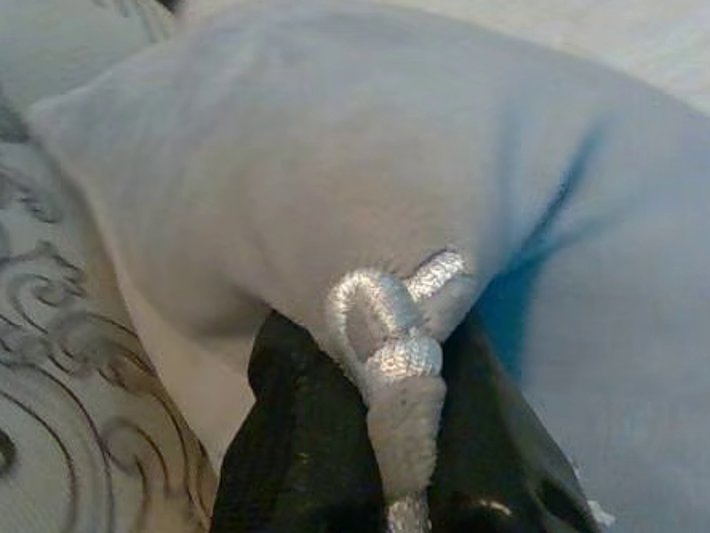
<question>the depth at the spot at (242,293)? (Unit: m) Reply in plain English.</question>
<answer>The estimated depth of the spot at (242,293) from the camera is 0.101 metres.</answer>
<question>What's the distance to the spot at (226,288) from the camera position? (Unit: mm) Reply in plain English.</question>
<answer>Measured from the camera, the spot at (226,288) is 109 millimetres away.</answer>
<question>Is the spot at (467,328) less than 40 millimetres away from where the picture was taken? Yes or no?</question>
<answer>no</answer>
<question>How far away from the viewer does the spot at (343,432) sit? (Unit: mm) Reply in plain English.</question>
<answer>In camera coordinates, the spot at (343,432) has a depth of 65 millimetres.</answer>
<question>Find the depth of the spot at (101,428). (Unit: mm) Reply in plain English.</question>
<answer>The depth of the spot at (101,428) is 162 millimetres.</answer>
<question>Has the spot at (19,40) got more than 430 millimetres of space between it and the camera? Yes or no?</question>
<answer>no</answer>
